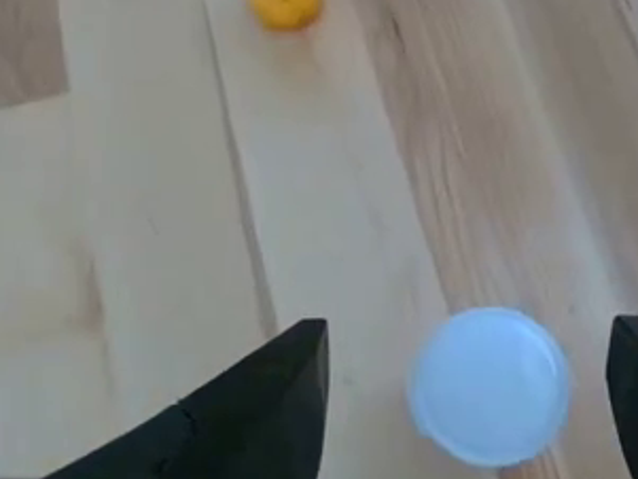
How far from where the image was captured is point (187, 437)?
69 mm

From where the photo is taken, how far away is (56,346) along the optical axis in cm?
18.9

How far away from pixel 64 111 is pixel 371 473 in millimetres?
135

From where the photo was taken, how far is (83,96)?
0.210 meters

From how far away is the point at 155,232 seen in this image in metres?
0.195

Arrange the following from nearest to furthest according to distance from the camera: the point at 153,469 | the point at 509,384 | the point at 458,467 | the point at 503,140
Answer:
1. the point at 153,469
2. the point at 509,384
3. the point at 458,467
4. the point at 503,140

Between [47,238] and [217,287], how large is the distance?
5.0cm

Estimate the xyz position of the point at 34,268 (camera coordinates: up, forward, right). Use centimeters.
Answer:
(-0.8, 19.6, -7.6)

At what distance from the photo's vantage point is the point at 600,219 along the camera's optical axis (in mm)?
180

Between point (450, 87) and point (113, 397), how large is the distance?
0.124 meters

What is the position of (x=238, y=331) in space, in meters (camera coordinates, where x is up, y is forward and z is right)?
(-0.024, 0.184, -0.020)

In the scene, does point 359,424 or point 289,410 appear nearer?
point 289,410

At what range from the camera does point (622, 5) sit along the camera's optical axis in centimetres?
19.7

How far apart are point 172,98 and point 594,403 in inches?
5.69

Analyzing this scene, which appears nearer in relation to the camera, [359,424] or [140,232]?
[359,424]

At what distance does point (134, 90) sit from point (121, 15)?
2.6 centimetres

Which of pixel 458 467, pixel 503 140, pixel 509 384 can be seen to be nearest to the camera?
pixel 509 384

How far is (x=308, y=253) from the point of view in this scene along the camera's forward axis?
0.188 m

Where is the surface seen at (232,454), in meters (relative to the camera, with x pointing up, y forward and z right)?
(-0.020, 0.066, -0.008)

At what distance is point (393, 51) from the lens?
202 millimetres

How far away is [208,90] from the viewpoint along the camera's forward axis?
0.676 ft

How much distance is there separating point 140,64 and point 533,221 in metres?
0.124

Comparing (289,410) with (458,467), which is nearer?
(289,410)
